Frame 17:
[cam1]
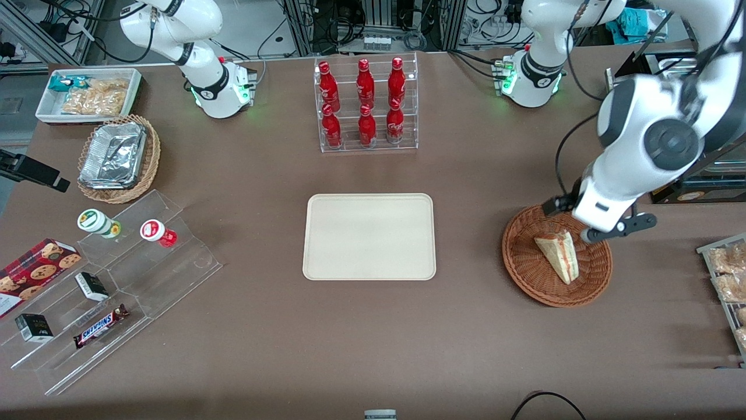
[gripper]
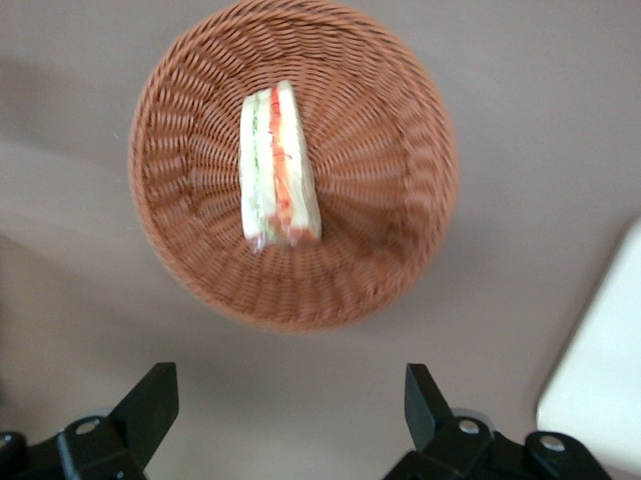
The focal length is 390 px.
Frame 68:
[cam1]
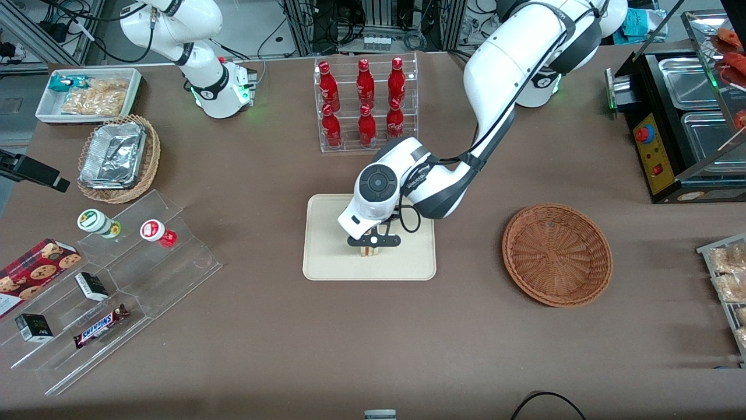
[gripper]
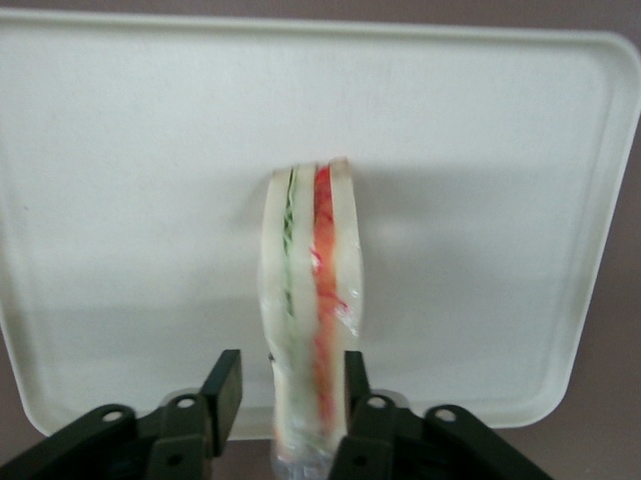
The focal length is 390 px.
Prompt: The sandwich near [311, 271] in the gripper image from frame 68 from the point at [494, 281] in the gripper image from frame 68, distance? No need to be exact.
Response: 0.15 meters

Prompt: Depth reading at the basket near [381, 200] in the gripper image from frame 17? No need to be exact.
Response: 0.38 meters

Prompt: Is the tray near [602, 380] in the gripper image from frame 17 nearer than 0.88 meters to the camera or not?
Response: yes

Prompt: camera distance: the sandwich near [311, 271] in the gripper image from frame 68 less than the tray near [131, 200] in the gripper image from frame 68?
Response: yes

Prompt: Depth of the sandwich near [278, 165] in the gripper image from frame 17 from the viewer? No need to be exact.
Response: 0.30 meters

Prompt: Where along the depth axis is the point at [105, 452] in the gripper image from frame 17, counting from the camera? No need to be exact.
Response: 0.09 meters

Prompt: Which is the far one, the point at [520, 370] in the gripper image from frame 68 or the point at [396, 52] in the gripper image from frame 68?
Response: the point at [520, 370] in the gripper image from frame 68

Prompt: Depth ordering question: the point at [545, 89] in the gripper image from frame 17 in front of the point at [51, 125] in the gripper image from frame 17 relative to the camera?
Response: yes

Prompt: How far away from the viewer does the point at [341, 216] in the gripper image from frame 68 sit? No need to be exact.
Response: 0.18 meters

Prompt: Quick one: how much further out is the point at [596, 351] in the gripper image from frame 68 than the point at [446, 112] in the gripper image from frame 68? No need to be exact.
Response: 0.06 meters

